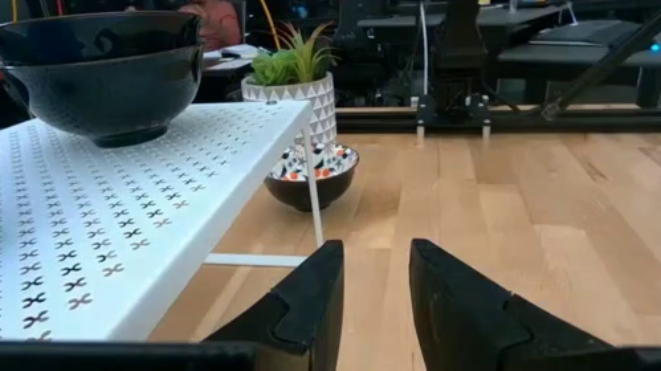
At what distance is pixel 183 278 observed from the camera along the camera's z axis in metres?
0.151

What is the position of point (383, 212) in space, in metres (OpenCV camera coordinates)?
(0.060, 0.030, 0.481)

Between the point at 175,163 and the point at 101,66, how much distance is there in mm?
65

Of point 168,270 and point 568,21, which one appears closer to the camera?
point 168,270

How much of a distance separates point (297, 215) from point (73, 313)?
367mm

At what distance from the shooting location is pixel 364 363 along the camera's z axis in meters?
0.292

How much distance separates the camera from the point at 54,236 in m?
0.168

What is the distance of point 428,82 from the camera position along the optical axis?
0.707 m

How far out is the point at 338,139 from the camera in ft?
2.374

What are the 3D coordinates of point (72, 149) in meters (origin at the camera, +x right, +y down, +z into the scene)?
(-0.161, -0.023, 0.269)

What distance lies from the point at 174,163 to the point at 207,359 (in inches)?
8.54

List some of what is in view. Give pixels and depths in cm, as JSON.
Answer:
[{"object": "stand", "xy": [98, 245], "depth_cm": 15.9}]

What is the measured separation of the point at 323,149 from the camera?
0.545 metres

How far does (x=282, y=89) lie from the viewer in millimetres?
564

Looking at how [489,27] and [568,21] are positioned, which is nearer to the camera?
[489,27]

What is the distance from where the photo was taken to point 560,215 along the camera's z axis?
44.6cm

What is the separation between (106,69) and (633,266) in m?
0.424

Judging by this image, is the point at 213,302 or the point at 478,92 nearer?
the point at 213,302
